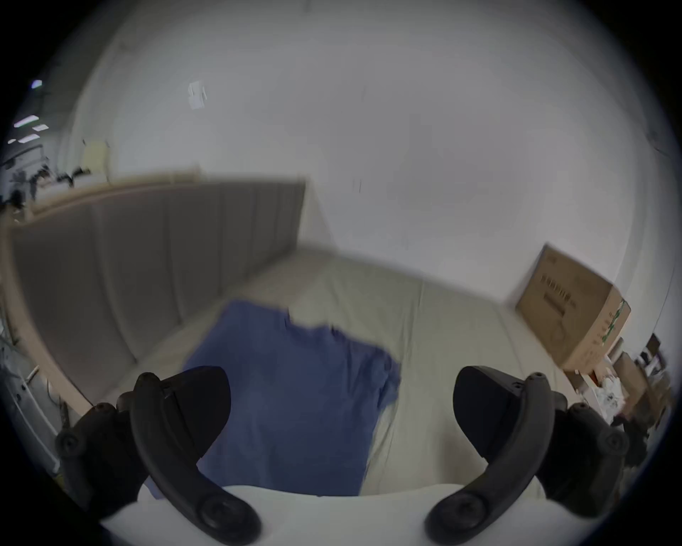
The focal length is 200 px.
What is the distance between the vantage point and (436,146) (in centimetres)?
81.4

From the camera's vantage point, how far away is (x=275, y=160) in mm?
1002

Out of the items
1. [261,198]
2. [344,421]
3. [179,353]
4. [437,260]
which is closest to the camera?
[344,421]

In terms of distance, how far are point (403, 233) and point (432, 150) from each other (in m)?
0.478

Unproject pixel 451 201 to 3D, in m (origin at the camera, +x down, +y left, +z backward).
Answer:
(-0.381, -0.577, -0.914)

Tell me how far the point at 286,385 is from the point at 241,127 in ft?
4.512

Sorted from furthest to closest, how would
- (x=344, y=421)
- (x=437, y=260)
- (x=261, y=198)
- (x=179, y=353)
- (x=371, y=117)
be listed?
(x=437, y=260) → (x=371, y=117) → (x=261, y=198) → (x=179, y=353) → (x=344, y=421)

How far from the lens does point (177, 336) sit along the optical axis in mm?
350

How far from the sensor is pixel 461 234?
977 millimetres

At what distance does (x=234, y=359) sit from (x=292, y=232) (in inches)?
29.14

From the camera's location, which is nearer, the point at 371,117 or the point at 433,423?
the point at 433,423

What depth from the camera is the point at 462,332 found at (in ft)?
1.937

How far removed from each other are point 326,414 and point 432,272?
94.2 centimetres

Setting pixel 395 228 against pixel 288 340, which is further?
pixel 395 228

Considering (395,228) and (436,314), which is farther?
(395,228)

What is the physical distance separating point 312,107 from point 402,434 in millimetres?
1340

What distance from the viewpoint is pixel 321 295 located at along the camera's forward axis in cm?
61.4

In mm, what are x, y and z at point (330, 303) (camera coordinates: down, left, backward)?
(88, 32, -590)

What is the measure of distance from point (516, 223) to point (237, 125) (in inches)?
70.27

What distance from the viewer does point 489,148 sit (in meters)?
0.732

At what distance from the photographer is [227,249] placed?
0.518 meters

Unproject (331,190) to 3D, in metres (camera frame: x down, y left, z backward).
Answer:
(-0.447, 0.050, -1.026)

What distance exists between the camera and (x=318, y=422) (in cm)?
26.3
